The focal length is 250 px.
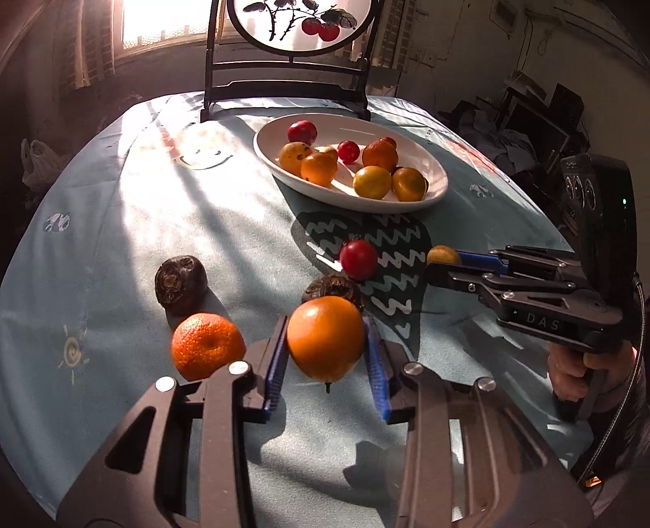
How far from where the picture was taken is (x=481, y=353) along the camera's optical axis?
16.9 cm

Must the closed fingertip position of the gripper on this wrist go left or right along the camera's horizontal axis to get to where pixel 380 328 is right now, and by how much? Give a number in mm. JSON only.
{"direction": "right", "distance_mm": 40}

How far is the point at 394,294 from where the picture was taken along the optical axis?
19.9 centimetres

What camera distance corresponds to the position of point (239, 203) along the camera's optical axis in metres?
0.235

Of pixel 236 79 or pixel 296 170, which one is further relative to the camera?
pixel 236 79

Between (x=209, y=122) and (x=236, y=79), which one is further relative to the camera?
(x=236, y=79)

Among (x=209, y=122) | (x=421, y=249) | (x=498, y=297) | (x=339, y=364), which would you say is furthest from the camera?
(x=209, y=122)

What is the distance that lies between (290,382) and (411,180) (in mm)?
214

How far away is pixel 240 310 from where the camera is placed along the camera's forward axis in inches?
6.54

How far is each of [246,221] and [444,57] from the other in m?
1.512

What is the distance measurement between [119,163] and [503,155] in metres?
1.309

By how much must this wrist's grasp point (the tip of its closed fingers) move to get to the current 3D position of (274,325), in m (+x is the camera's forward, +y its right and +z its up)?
(0.033, -0.034, -0.011)

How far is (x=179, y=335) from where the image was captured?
11.3 centimetres

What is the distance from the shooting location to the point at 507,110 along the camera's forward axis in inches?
42.14

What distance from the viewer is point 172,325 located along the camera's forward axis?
146mm

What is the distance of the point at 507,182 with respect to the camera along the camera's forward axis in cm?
43.3

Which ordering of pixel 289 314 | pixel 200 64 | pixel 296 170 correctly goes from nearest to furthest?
pixel 289 314 < pixel 296 170 < pixel 200 64

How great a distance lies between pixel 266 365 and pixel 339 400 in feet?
0.267

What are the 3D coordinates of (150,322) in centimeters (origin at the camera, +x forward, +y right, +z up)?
(14.2, -12.5, -4.7)

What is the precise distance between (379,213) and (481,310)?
0.140 metres

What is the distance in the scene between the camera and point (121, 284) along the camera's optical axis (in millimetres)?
152

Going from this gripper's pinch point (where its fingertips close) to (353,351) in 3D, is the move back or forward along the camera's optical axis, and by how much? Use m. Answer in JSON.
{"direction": "back", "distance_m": 0.031}

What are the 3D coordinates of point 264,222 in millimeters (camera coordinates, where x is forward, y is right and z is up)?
(224, -55, 32)

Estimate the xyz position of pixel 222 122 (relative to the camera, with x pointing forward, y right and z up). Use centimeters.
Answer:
(35.5, -17.5, 22.9)

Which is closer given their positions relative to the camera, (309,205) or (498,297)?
(498,297)

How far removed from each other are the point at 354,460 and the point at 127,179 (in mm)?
359

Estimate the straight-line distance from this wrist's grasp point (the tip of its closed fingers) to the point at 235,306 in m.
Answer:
0.073
